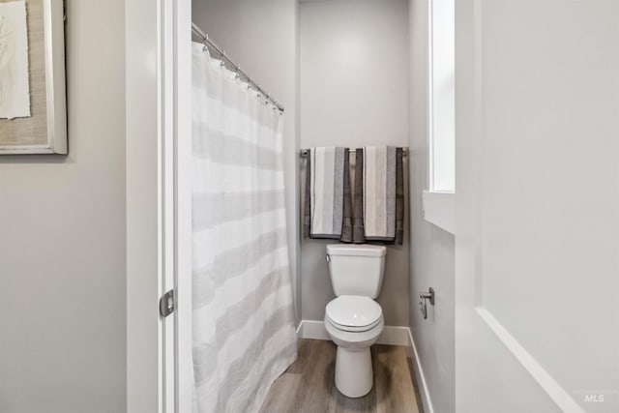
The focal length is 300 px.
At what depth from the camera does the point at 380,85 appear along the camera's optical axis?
2268mm

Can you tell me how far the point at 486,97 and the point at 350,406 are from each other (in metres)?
1.68

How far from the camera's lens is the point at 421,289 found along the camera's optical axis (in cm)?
169

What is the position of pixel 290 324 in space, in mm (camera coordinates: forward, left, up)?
(2004, 128, -799)

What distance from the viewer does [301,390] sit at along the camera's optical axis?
1711mm

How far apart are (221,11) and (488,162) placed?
8.05ft

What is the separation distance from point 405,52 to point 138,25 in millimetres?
2030

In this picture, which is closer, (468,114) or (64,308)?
(468,114)

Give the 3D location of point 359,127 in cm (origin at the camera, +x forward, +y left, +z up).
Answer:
(231, -39, 62)

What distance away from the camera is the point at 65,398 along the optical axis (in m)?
0.81

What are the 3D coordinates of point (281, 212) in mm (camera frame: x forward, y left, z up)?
(2020, 188, -40)

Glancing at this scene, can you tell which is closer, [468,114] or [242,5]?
[468,114]

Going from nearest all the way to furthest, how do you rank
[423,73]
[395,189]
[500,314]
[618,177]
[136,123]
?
[618,177] < [500,314] < [136,123] < [423,73] < [395,189]

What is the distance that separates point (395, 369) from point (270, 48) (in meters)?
2.39

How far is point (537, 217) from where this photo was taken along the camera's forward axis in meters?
0.35

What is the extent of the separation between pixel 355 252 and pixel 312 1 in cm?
196

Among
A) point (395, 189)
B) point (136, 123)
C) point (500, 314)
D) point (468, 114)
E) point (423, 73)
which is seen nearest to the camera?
point (500, 314)

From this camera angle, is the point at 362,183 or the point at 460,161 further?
the point at 362,183

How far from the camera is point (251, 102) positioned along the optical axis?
5.23 feet

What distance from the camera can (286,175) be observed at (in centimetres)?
220

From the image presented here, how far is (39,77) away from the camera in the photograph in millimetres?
753

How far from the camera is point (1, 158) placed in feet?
2.71

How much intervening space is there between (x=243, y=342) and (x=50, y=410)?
74 centimetres
